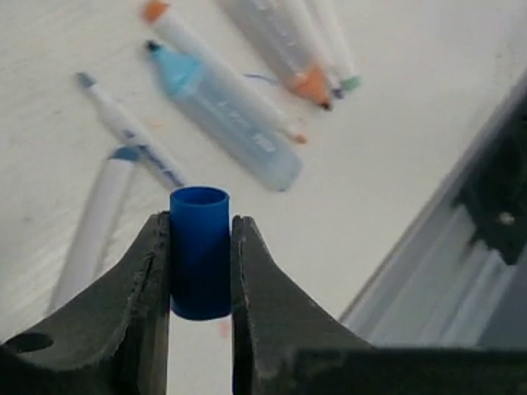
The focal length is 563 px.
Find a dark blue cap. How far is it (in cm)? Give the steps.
Position in the image: (199, 248)
Opposite edges: (199, 186), (199, 321)
Size in the image = 321 - 186 = 135 px
Actual size: about 3.3 cm
Distance = focal length * actual size / size in the image = 563 * 3.3 / 135 = 13.8 cm
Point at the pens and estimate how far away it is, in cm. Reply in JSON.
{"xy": [272, 25], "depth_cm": 30.3}
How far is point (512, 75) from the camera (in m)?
0.472
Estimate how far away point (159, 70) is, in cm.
27.2
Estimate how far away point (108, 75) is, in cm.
25.8
